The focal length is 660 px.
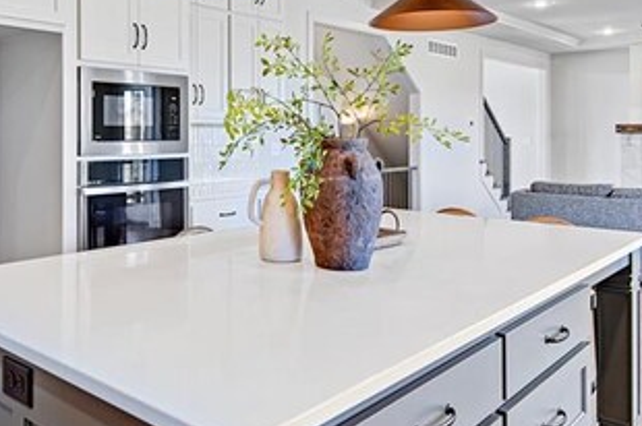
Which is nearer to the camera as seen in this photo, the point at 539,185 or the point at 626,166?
the point at 539,185

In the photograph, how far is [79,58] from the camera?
310cm

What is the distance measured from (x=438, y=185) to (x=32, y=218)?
4.82 meters

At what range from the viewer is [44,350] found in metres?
1.12

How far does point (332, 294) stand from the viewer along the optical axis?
1.54 metres

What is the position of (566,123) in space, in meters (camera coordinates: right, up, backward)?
(3.71, 1.42, -10.44)

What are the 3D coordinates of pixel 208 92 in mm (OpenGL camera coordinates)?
(-720, 771, -4067)

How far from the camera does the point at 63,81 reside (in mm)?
3058

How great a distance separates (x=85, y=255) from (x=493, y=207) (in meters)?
7.18

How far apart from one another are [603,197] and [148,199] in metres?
3.85

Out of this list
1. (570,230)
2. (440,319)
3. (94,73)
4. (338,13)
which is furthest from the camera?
(338,13)

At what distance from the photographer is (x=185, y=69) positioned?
12.1 ft

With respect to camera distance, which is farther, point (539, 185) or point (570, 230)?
point (539, 185)

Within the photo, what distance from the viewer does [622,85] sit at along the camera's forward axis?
32.6 feet

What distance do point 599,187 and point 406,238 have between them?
399 centimetres

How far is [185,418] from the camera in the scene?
89 cm

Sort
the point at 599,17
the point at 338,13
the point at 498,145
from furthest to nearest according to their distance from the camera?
the point at 498,145
the point at 599,17
the point at 338,13

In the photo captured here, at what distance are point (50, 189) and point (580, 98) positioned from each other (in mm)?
8972

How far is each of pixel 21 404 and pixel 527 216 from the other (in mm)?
5374

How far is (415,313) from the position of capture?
4.60 ft

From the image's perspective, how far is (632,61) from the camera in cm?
935

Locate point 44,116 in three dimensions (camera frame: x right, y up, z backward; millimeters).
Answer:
(-1400, 487, -3183)

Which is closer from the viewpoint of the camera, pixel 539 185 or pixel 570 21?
pixel 539 185
